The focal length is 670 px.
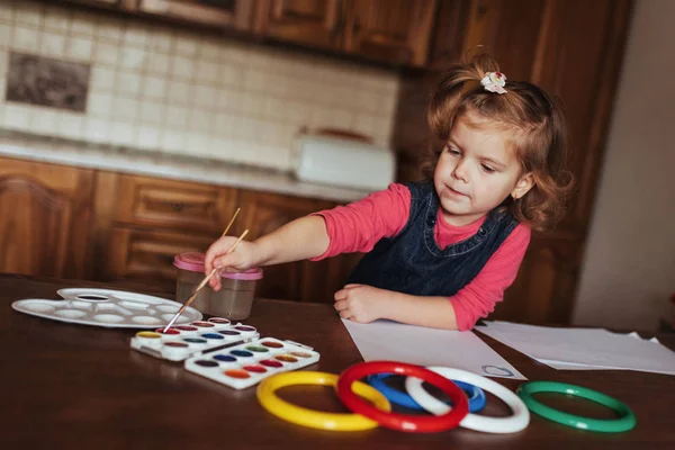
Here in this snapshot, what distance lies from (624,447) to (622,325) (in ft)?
6.79

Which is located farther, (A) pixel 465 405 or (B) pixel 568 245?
(B) pixel 568 245

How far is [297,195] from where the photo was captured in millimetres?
2463

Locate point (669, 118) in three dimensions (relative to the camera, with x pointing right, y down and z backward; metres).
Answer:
(1.26, -0.40, -2.54)

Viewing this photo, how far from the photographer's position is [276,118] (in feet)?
9.63

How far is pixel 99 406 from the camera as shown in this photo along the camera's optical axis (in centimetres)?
59

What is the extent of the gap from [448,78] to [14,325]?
2.92 ft

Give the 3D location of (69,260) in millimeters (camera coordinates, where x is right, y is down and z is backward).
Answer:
(-932, 123, -2338)

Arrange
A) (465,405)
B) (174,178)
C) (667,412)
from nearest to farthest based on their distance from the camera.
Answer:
(465,405), (667,412), (174,178)

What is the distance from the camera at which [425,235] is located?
1363 millimetres

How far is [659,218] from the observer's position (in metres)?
2.53

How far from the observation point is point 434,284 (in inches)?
54.7

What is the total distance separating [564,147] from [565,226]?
5.16ft

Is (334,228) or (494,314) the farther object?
(494,314)

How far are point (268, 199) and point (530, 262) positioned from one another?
113cm

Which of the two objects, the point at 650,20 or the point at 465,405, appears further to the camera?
the point at 650,20

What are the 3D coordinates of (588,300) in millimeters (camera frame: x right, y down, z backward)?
(1067, 322, -2855)

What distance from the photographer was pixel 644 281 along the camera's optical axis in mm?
2553

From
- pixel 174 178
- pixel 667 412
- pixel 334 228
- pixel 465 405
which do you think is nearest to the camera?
pixel 465 405

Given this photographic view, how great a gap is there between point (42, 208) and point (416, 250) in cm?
147

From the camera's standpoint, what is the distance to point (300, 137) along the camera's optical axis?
2.78m

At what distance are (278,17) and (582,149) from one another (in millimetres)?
1349

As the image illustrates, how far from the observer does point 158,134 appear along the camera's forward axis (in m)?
2.79
